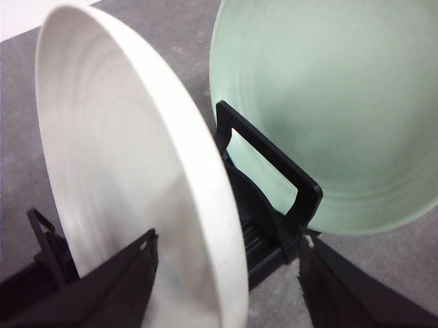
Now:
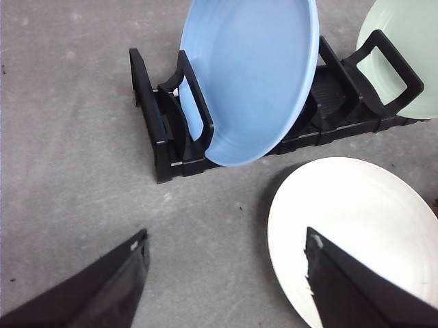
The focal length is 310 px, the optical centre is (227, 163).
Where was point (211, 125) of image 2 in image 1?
out of view
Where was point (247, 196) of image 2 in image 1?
out of view
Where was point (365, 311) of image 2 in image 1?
on the gripper
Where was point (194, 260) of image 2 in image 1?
out of view
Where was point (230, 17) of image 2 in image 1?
out of view
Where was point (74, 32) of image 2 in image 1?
out of view
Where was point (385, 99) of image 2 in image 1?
[281, 204]
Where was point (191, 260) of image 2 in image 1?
out of view
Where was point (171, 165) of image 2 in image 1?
out of view
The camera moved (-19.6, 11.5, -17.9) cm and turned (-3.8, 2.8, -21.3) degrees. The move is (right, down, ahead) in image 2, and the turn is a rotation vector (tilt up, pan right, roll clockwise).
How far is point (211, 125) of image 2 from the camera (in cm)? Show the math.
Same point in image 1: out of view, so can't triangulate
Depth ≈ 29.8 cm
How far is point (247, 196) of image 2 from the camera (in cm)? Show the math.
Same point in image 1: out of view, so can't triangulate
Depth ≈ 35.4 cm
